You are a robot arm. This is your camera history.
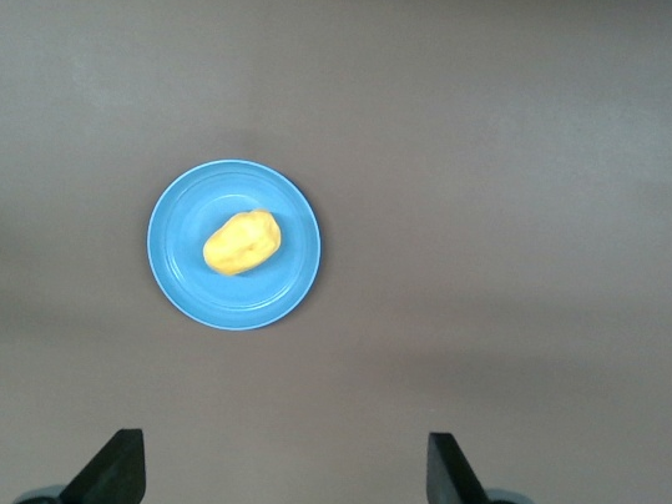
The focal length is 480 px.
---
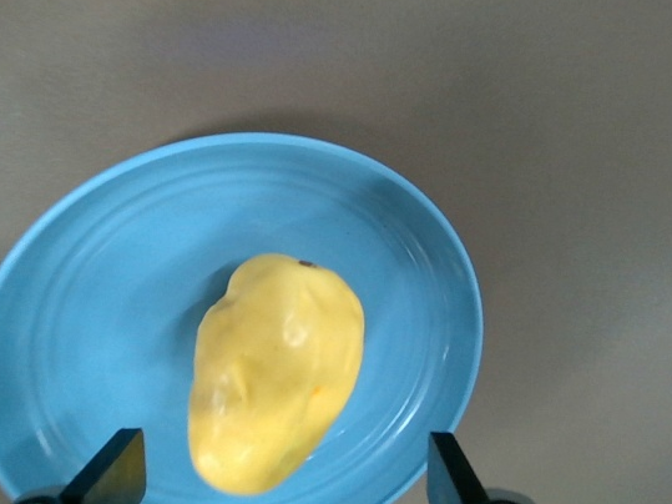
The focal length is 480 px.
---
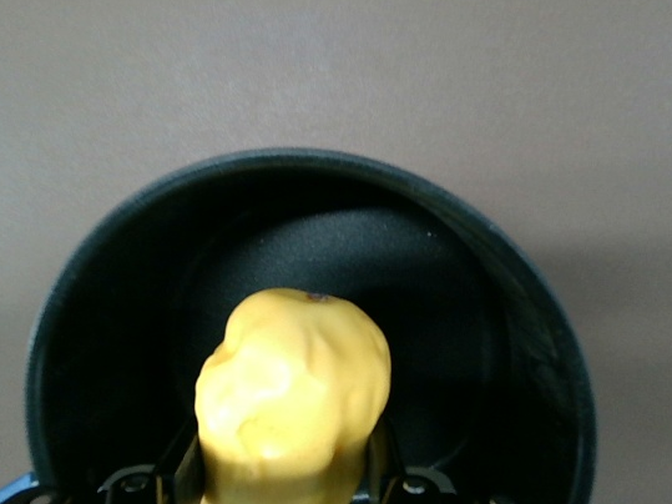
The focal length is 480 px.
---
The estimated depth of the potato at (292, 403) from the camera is 13.7 cm.
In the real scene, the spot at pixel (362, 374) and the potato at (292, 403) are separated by 2.3 cm, point to point.
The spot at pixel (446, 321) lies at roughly 21.0 cm from the camera.
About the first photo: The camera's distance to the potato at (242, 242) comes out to 51.9 cm.
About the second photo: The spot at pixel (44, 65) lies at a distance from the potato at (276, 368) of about 12.7 cm.
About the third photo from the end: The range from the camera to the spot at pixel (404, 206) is 58.1 cm.
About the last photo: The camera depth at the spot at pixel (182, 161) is 22.1 cm.
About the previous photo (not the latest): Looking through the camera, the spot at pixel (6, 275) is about 15.8 cm away.
